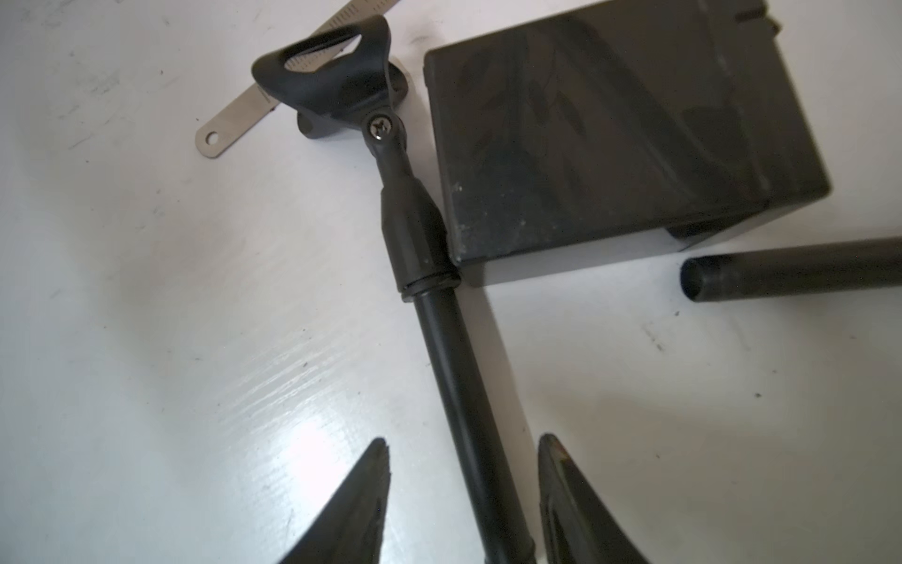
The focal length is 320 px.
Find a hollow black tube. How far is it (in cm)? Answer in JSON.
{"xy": [789, 273], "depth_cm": 11.1}
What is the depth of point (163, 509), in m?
0.133
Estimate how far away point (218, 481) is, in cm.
13.3
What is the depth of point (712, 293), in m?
0.114
